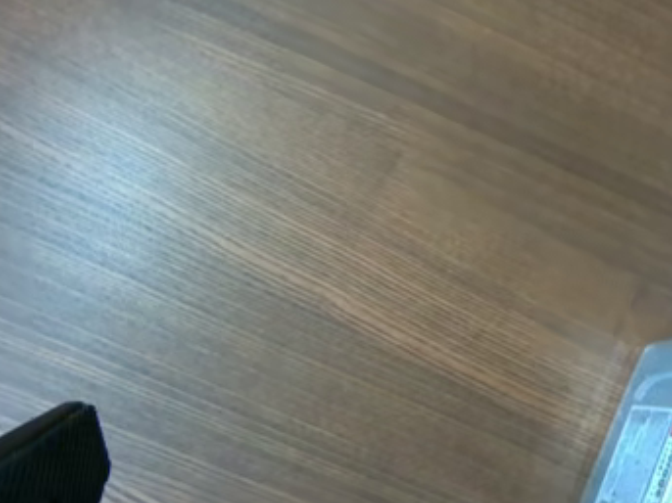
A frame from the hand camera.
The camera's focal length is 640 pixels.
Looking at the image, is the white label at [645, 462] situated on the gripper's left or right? right
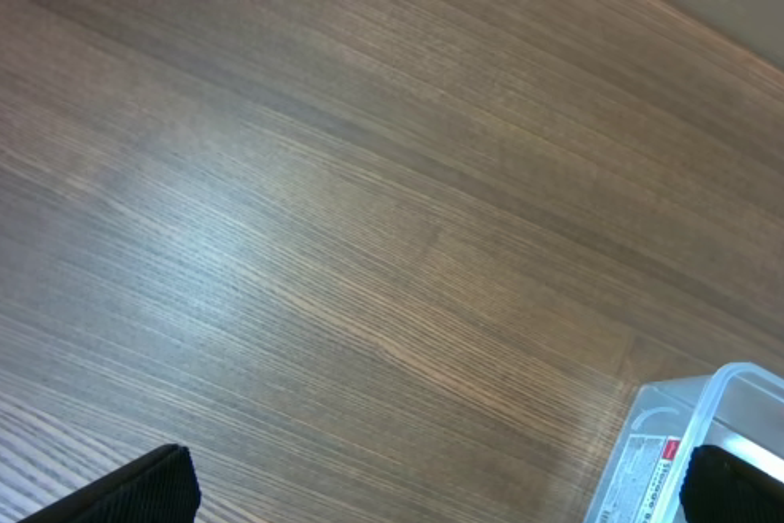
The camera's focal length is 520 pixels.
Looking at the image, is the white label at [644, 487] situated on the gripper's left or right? right
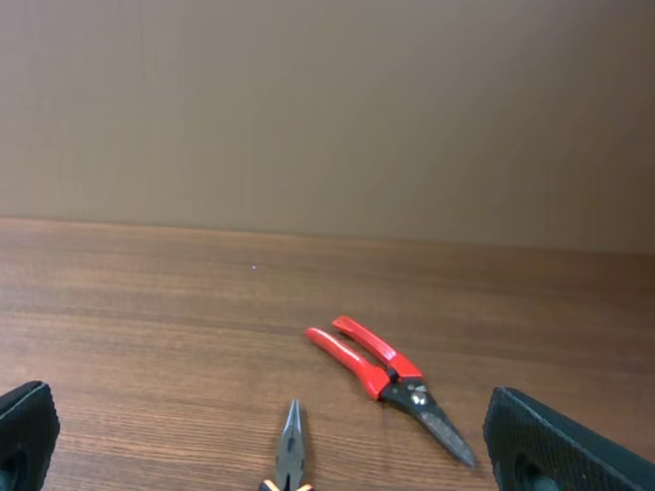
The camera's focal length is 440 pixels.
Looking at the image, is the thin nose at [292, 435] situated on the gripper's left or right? right
